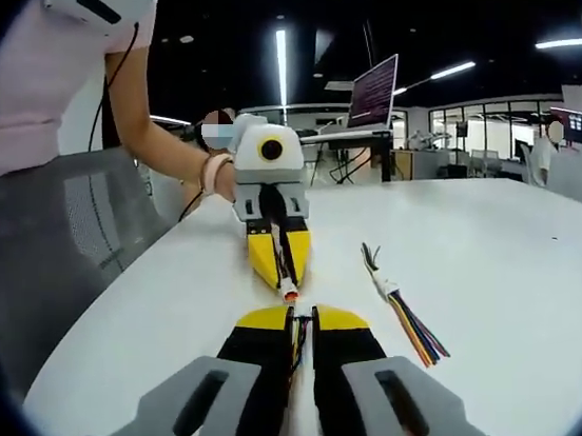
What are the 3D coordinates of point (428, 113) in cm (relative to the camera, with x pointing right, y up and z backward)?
(384.9, 292.6, -485.9)

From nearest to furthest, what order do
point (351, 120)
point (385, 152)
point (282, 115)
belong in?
point (385, 152), point (351, 120), point (282, 115)

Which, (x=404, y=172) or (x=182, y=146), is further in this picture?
(x=404, y=172)

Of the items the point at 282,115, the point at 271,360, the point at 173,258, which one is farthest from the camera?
the point at 282,115

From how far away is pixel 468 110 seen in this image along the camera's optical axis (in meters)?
4.015

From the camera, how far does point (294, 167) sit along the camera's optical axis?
0.793 feet

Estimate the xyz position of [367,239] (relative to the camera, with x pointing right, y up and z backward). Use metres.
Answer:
(0.094, -0.027, -0.261)

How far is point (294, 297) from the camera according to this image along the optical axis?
0.521ft

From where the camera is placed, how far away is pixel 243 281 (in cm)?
19.6

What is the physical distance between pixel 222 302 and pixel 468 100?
686.5cm

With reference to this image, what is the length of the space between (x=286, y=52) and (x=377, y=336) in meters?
3.998

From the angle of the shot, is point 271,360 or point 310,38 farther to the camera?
point 310,38

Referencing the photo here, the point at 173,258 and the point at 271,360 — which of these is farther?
the point at 173,258

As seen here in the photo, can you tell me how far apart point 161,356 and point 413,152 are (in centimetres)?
525.4

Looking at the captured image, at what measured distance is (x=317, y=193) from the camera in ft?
1.783

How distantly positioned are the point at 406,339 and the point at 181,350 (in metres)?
0.144

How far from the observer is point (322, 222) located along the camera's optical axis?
1.093 feet

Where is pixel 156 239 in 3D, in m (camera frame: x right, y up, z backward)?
(-0.215, -0.036, -0.308)

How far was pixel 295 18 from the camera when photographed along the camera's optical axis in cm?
194.0

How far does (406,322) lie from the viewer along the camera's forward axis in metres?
0.123

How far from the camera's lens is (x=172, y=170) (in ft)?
1.030

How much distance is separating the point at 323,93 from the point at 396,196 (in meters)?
5.499

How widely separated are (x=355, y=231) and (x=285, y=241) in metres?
0.136
